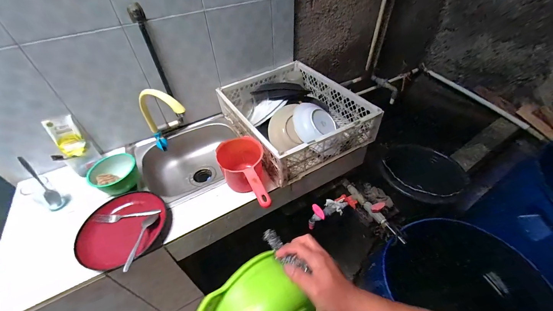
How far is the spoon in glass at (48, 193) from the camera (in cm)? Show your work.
Edges: (21, 156), (56, 210)
Actual size: about 18.5 cm
Apparent size = sqrt((56 - 21)^2 + (210 - 156)^2) = 64 px
Focal length: about 240 px
Depth = focal length * actual size / apparent size = 240 * 18.5 / 64 = 69.4 cm
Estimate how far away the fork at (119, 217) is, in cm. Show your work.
Edges: (92, 218), (159, 214)
Actual size: about 18.9 cm
Apparent size = sqrt((159 - 92)^2 + (218 - 214)^2) = 67 px
Depth = focal length * actual size / apparent size = 240 * 18.9 / 67 = 67.7 cm
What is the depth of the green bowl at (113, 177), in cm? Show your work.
Edges: (86, 174), (139, 174)
Actual size: about 17.1 cm
Apparent size = 139 - 86 = 53 px
Depth = focal length * actual size / apparent size = 240 * 17.1 / 53 = 77.4 cm
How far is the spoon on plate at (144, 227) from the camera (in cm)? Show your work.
Edges: (157, 210), (122, 271)
Actual size: about 17.9 cm
Apparent size = sqrt((157 - 122)^2 + (271 - 210)^2) = 70 px
Depth = focal length * actual size / apparent size = 240 * 17.9 / 70 = 61.4 cm
